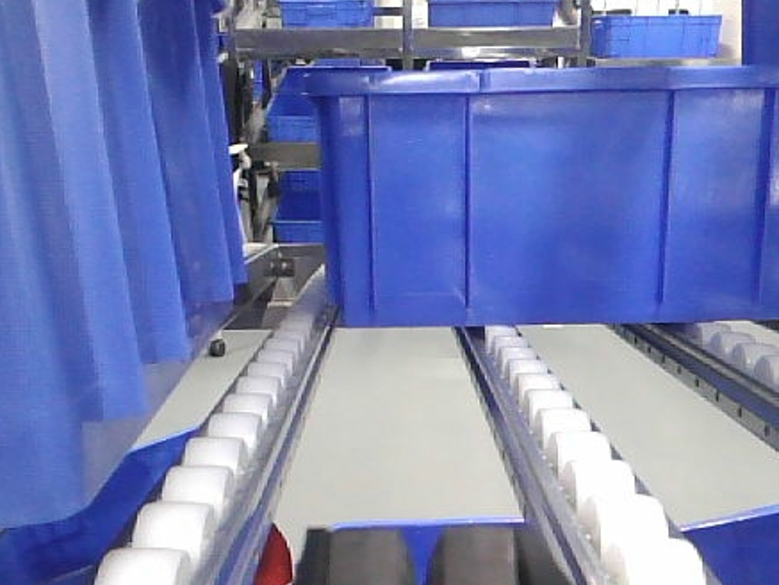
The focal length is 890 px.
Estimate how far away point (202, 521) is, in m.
0.31
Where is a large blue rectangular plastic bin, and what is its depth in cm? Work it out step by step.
Pixel: (589, 193)
Opposite edges: (568, 69), (571, 321)
Span in the image = sqrt((571 - 568)^2 + (321 - 69)^2) = 252 px
Actual span ≈ 16.8 cm
Depth = focal length * actual span / span in the image = 890 * 16.8 / 252 = 59.3 cm
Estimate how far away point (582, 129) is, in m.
0.59
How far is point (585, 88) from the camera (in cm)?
57.8
